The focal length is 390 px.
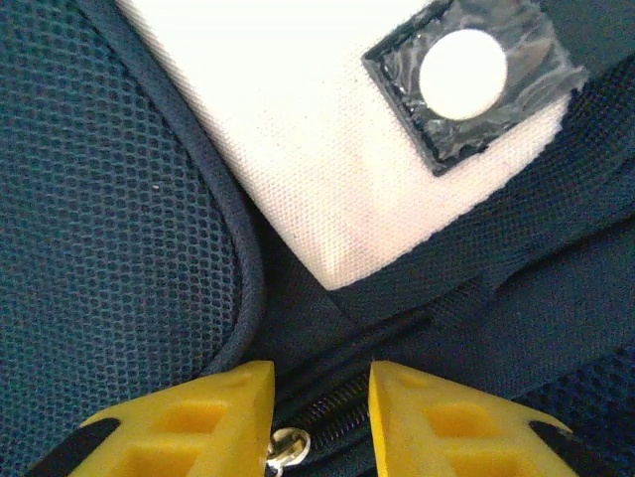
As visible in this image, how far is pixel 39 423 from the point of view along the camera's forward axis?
90 millimetres

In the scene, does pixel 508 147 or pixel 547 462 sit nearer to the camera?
pixel 547 462

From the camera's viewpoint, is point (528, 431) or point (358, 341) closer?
point (528, 431)

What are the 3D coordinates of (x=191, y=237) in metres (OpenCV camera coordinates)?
(-0.025, 0.000, 0.080)

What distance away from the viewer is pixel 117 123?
75mm

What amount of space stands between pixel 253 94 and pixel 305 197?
0.84 inches

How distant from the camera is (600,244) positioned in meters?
0.09

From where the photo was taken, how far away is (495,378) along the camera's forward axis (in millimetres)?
89

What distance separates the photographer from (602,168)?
74 millimetres

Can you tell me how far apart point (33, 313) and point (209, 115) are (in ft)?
0.19

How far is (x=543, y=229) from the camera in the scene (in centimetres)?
7.8

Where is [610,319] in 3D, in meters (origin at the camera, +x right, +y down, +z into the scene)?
(0.065, 0.018, 0.084)

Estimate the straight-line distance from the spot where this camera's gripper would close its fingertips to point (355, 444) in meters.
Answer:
0.02

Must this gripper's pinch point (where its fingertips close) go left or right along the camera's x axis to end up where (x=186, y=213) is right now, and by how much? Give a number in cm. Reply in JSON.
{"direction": "left", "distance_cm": 2.7}

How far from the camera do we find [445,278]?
0.275 ft

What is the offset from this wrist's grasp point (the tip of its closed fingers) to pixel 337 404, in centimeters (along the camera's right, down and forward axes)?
(0.4, 0.7, 0.1)

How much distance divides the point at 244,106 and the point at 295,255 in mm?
33

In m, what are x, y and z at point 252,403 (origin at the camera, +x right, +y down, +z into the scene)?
(-0.011, 0.030, 0.070)

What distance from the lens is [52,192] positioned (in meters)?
0.08

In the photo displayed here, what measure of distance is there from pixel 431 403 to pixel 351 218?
0.124 ft

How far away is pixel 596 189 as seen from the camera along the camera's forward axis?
0.247 feet

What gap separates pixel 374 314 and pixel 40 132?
0.255 feet

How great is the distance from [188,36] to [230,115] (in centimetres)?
1.5
